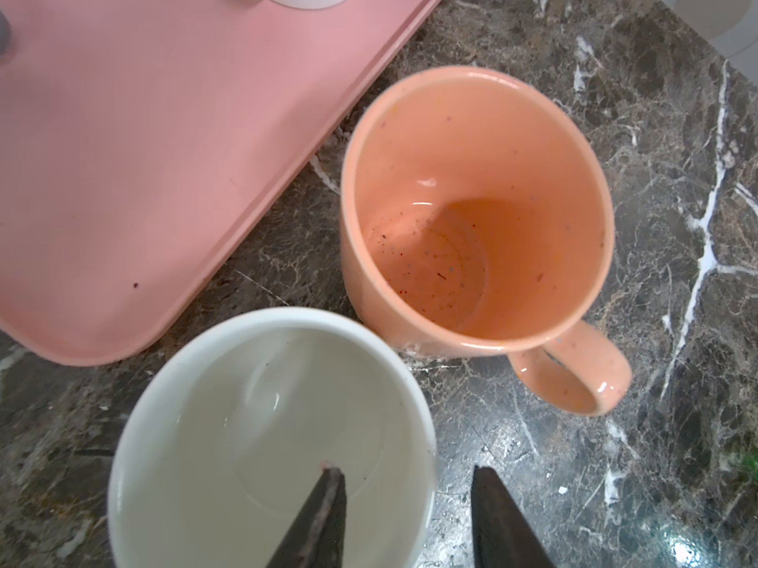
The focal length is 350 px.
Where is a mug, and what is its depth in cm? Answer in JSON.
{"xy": [477, 213], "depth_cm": 19.1}
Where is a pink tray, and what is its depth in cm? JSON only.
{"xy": [106, 154], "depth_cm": 17.4}
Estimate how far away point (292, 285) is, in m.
0.184
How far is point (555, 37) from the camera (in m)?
0.252
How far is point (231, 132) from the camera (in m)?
0.189
